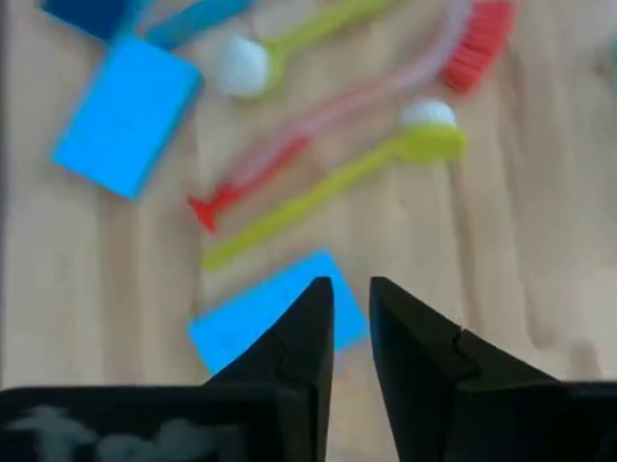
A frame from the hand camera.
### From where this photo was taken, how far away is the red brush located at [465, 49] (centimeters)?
28.3 centimeters.

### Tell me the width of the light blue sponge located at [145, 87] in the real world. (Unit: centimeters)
6.3 centimeters.

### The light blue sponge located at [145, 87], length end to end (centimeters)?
10.3 centimeters.

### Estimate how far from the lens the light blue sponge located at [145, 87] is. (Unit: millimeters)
289 millimeters.

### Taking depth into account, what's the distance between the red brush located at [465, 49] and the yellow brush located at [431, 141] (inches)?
2.8 inches.

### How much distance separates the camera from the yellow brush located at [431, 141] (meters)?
0.274 meters.

